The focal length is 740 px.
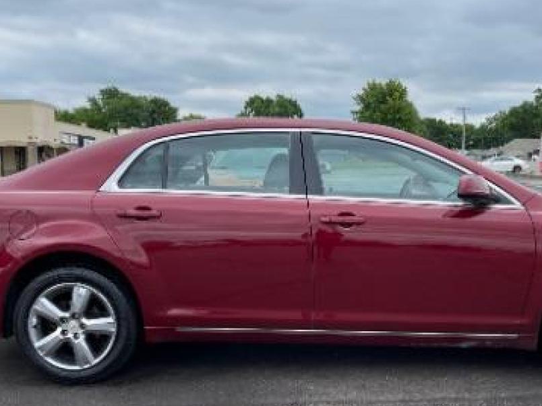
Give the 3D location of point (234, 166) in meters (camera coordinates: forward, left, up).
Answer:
(4.57, 0.22, 0.22)

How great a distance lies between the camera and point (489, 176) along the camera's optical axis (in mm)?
4450

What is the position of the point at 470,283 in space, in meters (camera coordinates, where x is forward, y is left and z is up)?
(4.27, -1.17, -0.47)

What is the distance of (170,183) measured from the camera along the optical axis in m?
4.53

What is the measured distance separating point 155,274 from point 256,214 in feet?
2.28

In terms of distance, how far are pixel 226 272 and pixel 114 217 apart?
0.73m

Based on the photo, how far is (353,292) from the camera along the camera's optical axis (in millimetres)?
4308

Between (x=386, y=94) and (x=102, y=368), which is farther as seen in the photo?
(x=386, y=94)

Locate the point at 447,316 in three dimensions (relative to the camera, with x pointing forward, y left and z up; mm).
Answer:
(4316, -1051, -672)

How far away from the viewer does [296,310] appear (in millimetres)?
4364

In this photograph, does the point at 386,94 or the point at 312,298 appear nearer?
the point at 312,298

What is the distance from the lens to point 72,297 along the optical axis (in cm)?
443

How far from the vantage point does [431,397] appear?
13.7ft

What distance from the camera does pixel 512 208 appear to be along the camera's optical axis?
4330 millimetres

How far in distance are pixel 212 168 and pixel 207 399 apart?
4.56 ft

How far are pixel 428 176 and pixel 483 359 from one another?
1.37 m

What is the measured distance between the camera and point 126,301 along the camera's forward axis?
14.5 feet

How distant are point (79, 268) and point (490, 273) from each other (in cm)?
244

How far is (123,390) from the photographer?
439cm

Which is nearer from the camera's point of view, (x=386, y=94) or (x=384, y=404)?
(x=384, y=404)

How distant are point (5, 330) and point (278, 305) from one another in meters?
1.69
